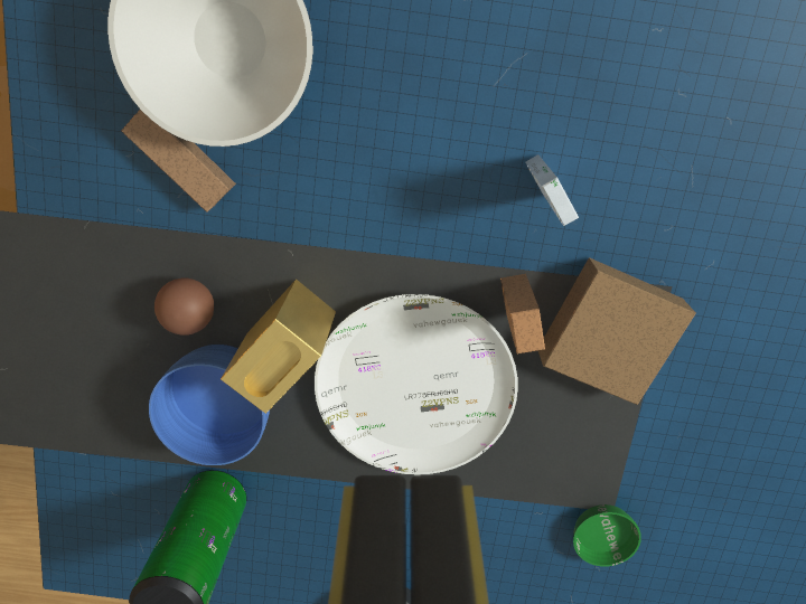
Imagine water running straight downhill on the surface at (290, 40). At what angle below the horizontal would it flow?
52°
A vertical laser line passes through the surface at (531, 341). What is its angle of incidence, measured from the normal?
0°
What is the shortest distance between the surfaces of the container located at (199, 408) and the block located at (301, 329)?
0.3 inches
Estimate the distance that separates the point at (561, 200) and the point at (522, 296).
3.4 inches
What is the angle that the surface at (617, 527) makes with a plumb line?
90°
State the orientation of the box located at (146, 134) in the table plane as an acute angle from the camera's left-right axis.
47°
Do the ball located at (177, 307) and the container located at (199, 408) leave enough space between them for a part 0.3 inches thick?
yep
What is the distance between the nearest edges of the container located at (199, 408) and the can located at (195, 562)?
1.3 inches
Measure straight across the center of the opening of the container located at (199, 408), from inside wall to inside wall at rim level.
3.4 inches
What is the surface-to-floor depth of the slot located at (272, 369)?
0.3 inches
